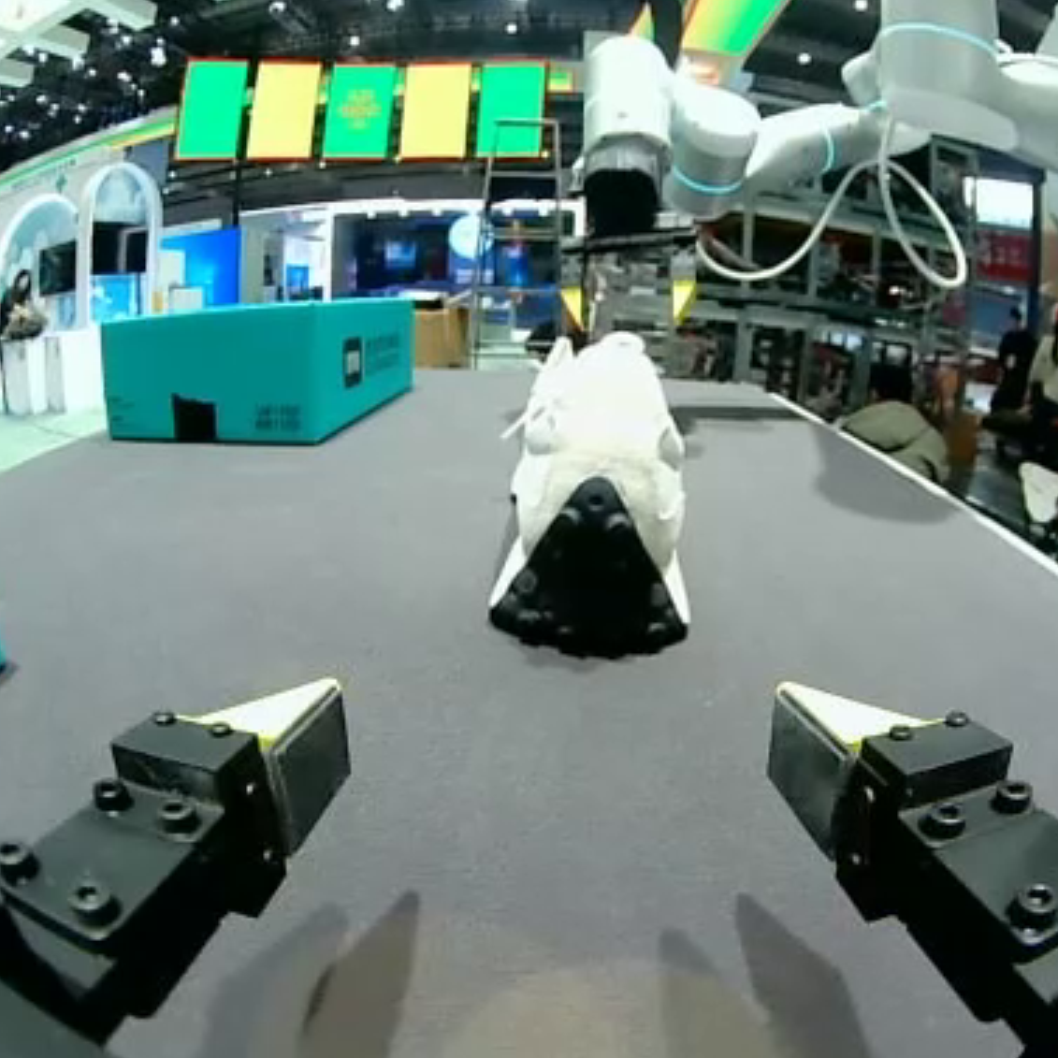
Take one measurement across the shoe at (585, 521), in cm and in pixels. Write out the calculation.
Actual size ~ 12.8 cm
Opposite edges: (580, 356), (590, 653)
Size in the image = sqrt((590 - 580)**2 + (653 - 356)**2) = 297 px
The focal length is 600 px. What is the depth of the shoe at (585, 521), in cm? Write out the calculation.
Depth = focal length * actual size / size in the image = 600 * 12.8 / 297 = 25.9 cm
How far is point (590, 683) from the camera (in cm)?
23.2
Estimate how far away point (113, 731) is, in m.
0.158
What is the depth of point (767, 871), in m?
0.139
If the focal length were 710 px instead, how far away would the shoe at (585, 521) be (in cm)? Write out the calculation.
Depth = focal length * actual size / size in the image = 710 * 12.8 / 297 = 30.6 cm
